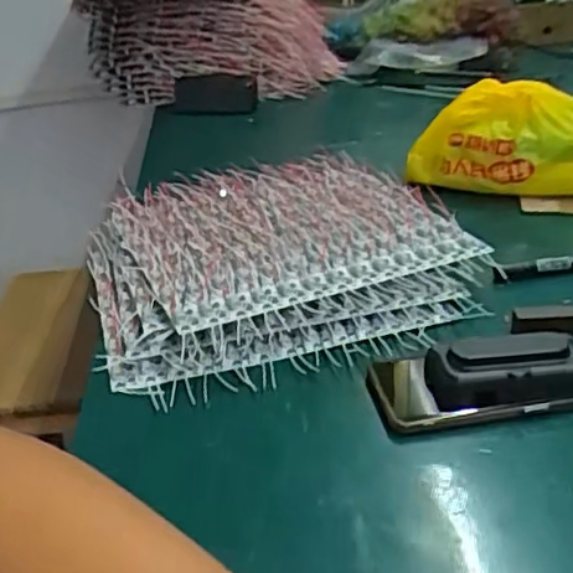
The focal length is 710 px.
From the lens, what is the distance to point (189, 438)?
0.475m

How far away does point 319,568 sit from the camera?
395 mm

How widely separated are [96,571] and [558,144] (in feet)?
2.022

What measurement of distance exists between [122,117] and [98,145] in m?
0.099

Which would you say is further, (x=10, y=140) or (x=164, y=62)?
(x=10, y=140)

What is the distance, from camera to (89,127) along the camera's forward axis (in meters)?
1.305

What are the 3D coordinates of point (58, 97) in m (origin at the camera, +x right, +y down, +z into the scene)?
(-0.415, -0.345, 1.285)

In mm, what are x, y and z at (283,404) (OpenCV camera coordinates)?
(-2, 85, 512)

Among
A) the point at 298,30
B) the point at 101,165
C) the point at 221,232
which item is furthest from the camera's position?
the point at 101,165

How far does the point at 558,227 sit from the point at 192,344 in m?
0.420

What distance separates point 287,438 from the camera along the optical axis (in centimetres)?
47.1

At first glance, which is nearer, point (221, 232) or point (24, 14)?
point (221, 232)

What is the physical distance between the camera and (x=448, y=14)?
3.821ft

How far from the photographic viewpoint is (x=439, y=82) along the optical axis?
45.22 inches

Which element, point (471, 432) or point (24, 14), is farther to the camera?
point (24, 14)

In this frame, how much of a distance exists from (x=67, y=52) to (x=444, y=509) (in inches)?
40.74

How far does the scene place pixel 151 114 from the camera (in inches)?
47.94

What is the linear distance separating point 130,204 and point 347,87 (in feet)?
1.785

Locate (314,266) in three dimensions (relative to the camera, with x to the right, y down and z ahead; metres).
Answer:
(0.024, -0.018, 0.610)

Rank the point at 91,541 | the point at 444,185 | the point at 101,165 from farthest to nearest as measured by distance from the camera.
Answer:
the point at 101,165 → the point at 444,185 → the point at 91,541

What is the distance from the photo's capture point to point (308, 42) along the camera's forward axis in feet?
3.812

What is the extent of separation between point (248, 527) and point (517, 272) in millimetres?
359

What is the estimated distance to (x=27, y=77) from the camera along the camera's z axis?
1273mm
